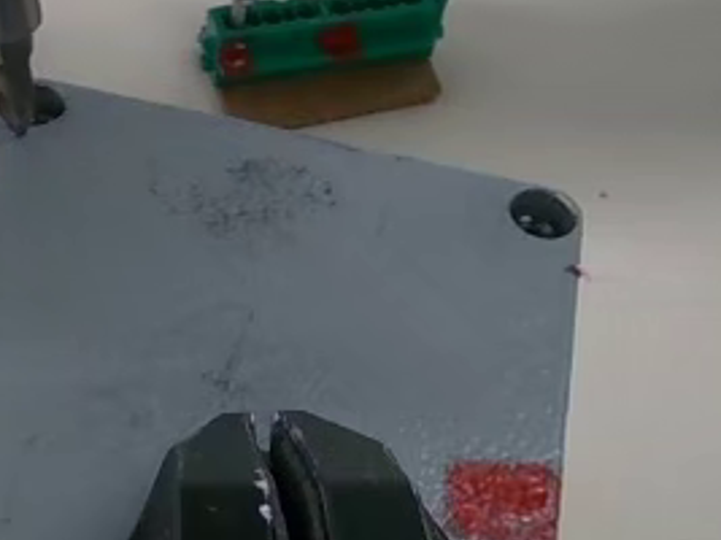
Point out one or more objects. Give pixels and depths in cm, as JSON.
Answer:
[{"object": "lid", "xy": [190, 398], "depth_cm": 10.5}]

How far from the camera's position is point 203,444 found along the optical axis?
8.9cm

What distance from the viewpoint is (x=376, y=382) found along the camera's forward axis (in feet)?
0.363

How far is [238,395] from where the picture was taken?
0.348ft

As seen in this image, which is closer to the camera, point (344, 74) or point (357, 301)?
point (357, 301)

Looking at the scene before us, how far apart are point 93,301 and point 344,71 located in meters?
0.112

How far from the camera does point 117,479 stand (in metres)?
0.098

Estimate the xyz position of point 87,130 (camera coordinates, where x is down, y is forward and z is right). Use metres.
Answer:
(-0.017, 0.124, -0.032)

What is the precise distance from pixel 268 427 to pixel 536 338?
31 mm

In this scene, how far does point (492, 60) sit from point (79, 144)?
0.385ft

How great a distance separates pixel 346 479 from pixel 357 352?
0.032 meters

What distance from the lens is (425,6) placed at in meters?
0.207

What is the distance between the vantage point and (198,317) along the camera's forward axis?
4.37 inches

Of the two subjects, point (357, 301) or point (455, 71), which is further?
point (455, 71)

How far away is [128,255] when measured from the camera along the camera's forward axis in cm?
11.4

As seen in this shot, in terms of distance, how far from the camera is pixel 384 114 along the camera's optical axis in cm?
21.0

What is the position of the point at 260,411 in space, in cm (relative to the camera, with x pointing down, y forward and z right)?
(1.4, 10.5, -1.0)
